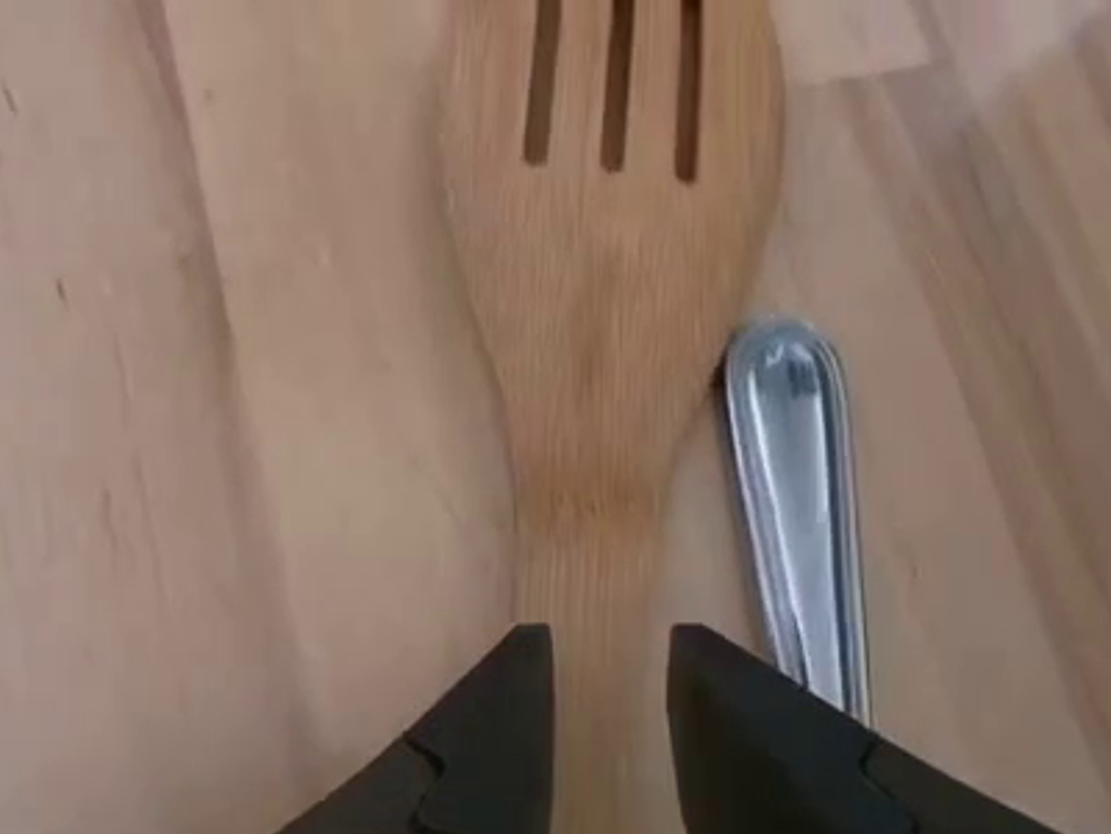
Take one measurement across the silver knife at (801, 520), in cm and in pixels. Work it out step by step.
Actual span ≈ 1.7 cm
Endpoints: (748, 526), (853, 516)
Span in pixels = √((853 − 748)² + (526 − 516)²) = 105 px
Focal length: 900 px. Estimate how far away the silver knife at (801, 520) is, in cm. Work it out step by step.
Depth = focal length × actual span ÷ span in pixels = 900 × 1.7 ÷ 105 = 14.6 cm
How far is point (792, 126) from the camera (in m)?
0.160
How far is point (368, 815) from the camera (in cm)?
6.1
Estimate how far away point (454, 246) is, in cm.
14.5
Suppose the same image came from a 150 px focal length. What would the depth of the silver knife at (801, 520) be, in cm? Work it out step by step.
Depth = focal length × actual span ÷ span in pixels = 150 × 1.7 ÷ 105 = 2.4 cm
